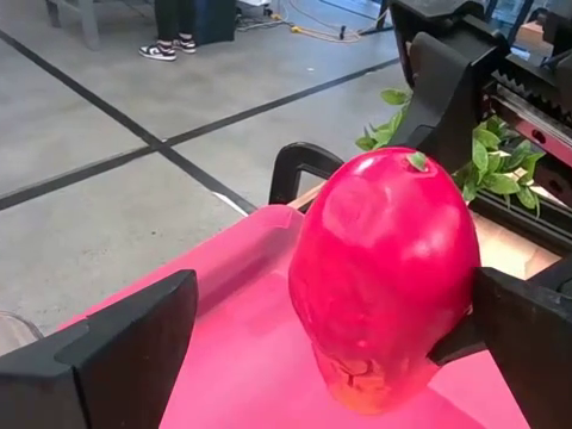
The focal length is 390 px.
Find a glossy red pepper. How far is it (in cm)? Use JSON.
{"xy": [385, 261], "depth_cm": 9.9}
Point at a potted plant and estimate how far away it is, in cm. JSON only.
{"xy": [498, 172], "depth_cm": 31.4}
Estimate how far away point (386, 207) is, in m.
0.10
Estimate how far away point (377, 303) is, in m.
0.10
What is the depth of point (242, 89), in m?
2.70
